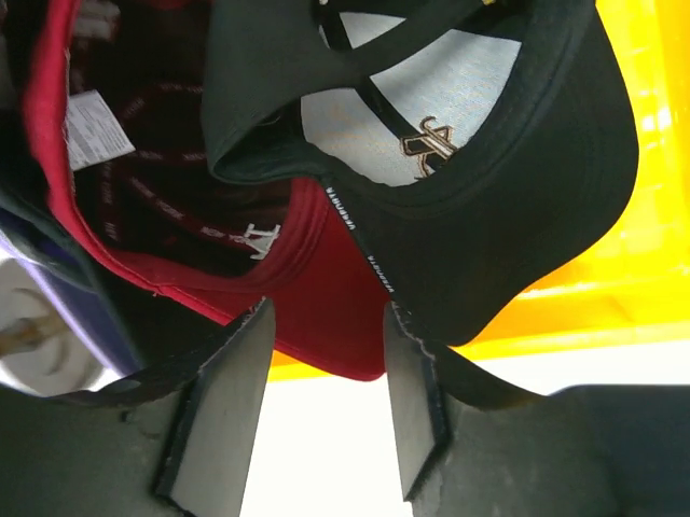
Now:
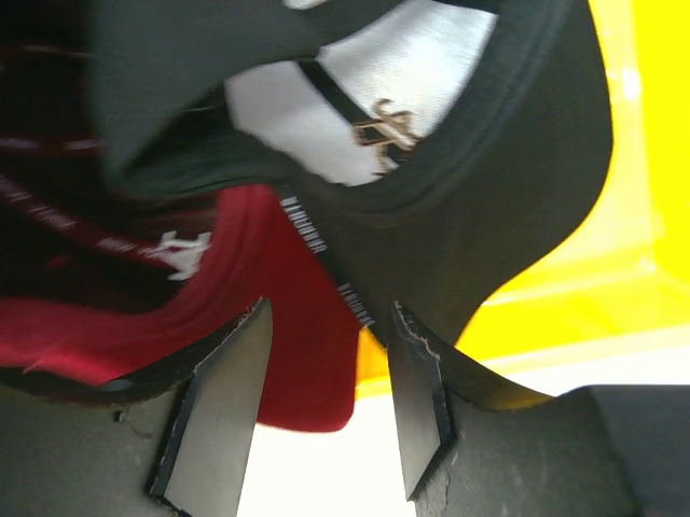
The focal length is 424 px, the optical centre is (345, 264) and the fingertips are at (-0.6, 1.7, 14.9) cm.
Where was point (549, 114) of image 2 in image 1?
[572, 126]
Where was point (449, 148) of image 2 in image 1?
[480, 156]
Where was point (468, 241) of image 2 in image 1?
[496, 237]
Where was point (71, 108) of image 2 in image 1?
[189, 129]
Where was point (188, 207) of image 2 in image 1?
[268, 204]
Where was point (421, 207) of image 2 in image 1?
[451, 204]
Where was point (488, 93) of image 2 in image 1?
[516, 108]
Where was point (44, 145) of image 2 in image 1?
[168, 157]
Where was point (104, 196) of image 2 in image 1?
[208, 196]
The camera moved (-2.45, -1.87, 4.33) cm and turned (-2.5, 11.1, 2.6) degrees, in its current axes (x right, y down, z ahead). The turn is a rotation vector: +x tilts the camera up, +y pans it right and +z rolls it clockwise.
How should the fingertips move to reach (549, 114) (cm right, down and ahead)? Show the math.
Same point in image 1: (572, 126)
Lens distortion: small
With the camera's turn undone = (572, 126) rotated by (2.5, -11.1, -2.6) degrees = (471, 109)
Disparity in x = 471 - 549 = -78 px
Pixels from centre = 471 - 345 = 126 px
Depth = (focal length · move right - pixels from centre · move ahead) / disparity = (424 · (-2.45) - 126 · 4.33) / (-78) = (-1038.8 - 545.58) / (-78) = -1584.38 / (-78) = 20.3 cm
Right of the camera = (x - centre x) · depth / focal length = (549 - 345) · 20.3 / 424 = 9.8 cm
Down from the camera = (y - centre y) · depth / focal length = (114 - 264) · 20.3 / 424 = -7.2 cm
From the fingertips = (right, down, depth) - fingertips = (9.8, -7.2, 20.3) - (-0.6, 1.7, 14.9) = (10.4, -8.9, 5.4) cm
If I closed now, would that point be between the fingertips? no
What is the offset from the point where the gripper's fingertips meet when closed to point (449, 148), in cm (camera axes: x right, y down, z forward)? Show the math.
Same point in image 1: (480, 156)
Lens distortion: small
With the camera's turn undone = (480, 156) rotated by (2.5, -11.1, -2.6) degrees = (390, 137)
Disparity in x = 390 - 449 = -59 px
Pixels from centre = 390 - 345 = 45 px
Depth = (focal length · move right - pixels from centre · move ahead) / disparity = (424 · (-2.45) - 45 · 4.33) / (-59) = (-1038.8 - 194.85) / (-59) = -1233.65 / (-59) = 20.9 cm
Right of the camera = (x - centre x) · depth / focal length = (449 - 345) · 20.9 / 424 = 5.1 cm
Down from the camera = (y - centre y) · depth / focal length = (148 - 264) · 20.9 / 424 = -5.7 cm
From the fingertips = (right, down, depth) - fingertips = (5.1, -5.7, 20.9) - (-0.6, 1.7, 14.9) = (5.7, -7.4, 6.0) cm
If I closed now, would that point be between the fingertips? no
